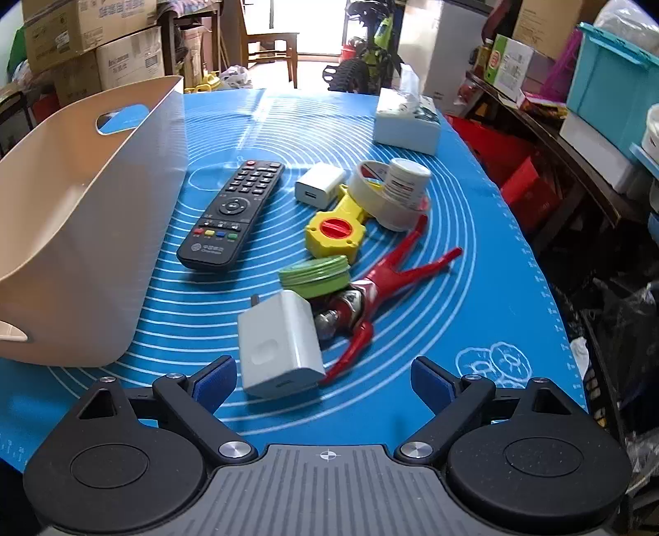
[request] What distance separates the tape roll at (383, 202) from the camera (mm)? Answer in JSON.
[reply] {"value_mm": 251}
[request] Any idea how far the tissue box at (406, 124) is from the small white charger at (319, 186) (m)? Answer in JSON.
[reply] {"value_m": 0.184}
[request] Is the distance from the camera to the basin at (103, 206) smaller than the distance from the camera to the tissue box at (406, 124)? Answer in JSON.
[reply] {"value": true}
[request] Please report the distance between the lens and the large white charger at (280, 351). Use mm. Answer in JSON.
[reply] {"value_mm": 161}
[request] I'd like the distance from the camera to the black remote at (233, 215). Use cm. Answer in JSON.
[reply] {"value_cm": 24.8}
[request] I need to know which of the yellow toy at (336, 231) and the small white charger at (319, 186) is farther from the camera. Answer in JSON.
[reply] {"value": "small white charger"}
